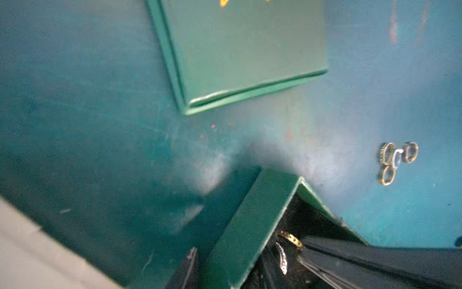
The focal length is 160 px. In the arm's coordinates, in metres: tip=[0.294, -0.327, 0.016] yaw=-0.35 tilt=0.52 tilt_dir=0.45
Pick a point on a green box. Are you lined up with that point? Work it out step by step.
Green box: at (242, 49)
Going straight down, the gripper lands at: (228, 244)
Error right in the picture ≈ 0.001 m
Error up in the picture ≈ 0.094 m
Picture right, in the arm's axes = (cos(yaw), sin(yaw)) = (cos(-0.35), sin(-0.35)) = (0.939, -0.343)
Picture up, in the arm's axes = (-sin(yaw), cos(yaw)) = (0.343, 0.939)
Move = error right * picture right + error up * picture up = 0.001 * (0.939, -0.343) + 0.094 * (0.343, 0.939) = (0.033, 0.088) m
Target = tip + move = (0.294, -0.327) + (0.033, 0.088) = (0.327, -0.239) m
Length of the move = sqrt(0.033^2 + 0.088^2) = 0.094 m
Lined up (within 0.02 m)? 0.094 >= 0.02, so no
